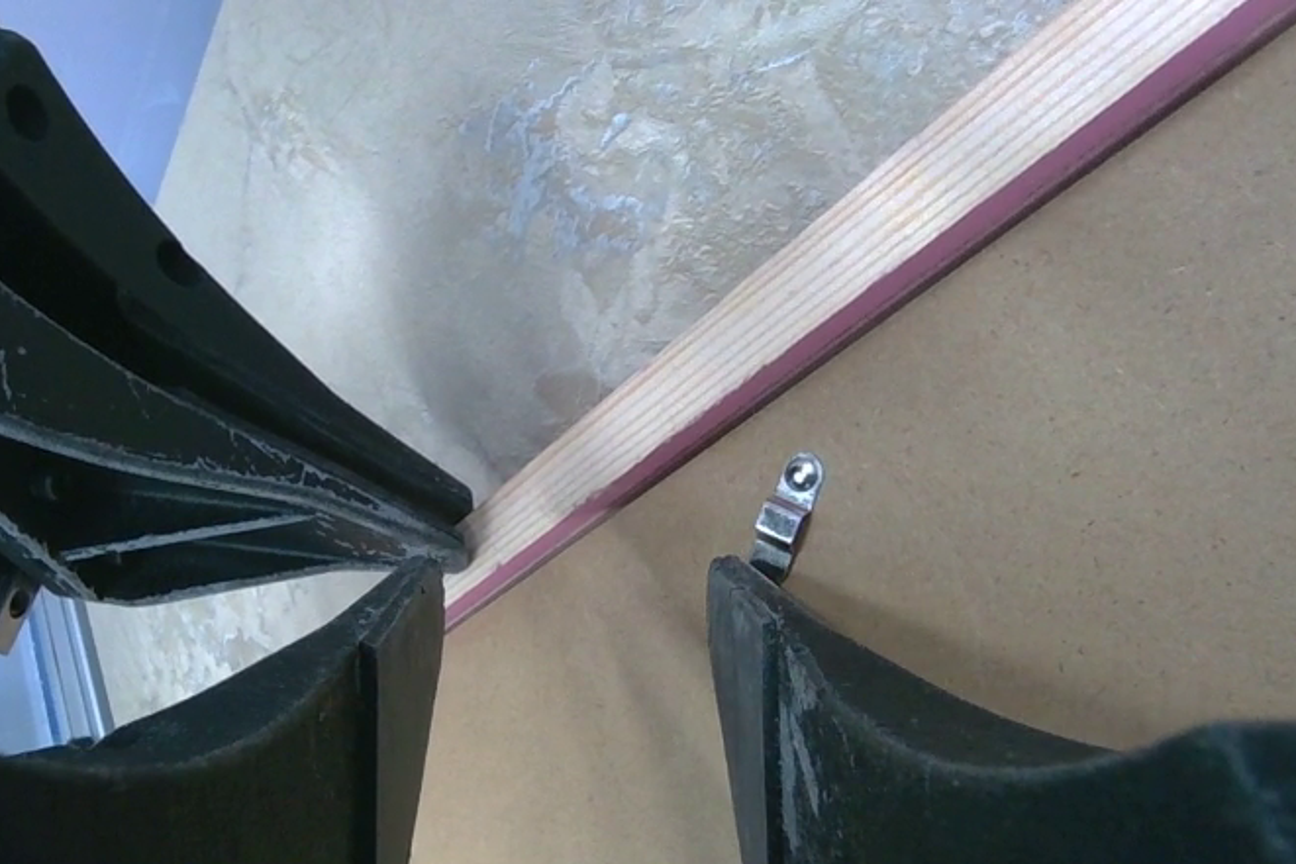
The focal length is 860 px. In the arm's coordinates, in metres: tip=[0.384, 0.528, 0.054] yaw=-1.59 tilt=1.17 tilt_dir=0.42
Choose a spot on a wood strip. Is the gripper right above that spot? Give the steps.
Wood strip: at (1126, 57)
Going straight down, the gripper lands at: (662, 570)
Offset right in the picture ≈ 0.084 m
Offset up in the picture ≈ 0.066 m
Picture right, in the arm's axes = (cos(yaw), sin(yaw)) = (cos(-1.59), sin(-1.59)) = (-0.019, -1.000)
Picture up, in the arm's axes = (-sin(yaw), cos(yaw)) = (1.000, -0.019)
Move = offset right × picture right + offset up × picture up = 0.084 × (-0.019, -1.000) + 0.066 × (1.000, -0.019) = (0.064, -0.085) m
New position = tip + move = (0.384, 0.528) + (0.064, -0.085) = (0.448, 0.443) m
Length of the move = √(0.064² + (-0.085)²) = 0.106 m
Lined up (within 0.02 m)? 0.106 ≥ 0.02, so no
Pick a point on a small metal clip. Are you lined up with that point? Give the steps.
Small metal clip: at (779, 528)
Going straight down, the gripper lands at: (662, 570)
Offset right in the picture ≈ 0.028 m
Offset up in the picture ≈ 0.007 m
Picture right, in the arm's axes = (cos(yaw), sin(yaw)) = (cos(-1.59), sin(-1.59)) = (-0.019, -1.000)
Picture up, in the arm's axes = (-sin(yaw), cos(yaw)) = (1.000, -0.019)
Move = offset right × picture right + offset up × picture up = 0.028 × (-0.019, -1.000) + 0.007 × (1.000, -0.019) = (0.006, -0.028) m
New position = tip + move = (0.384, 0.528) + (0.006, -0.028) = (0.390, 0.500) m
Length of the move = √(0.006² + (-0.028)²) = 0.029 m
Lined up (within 0.02 m)? 0.029 ≥ 0.02, so no
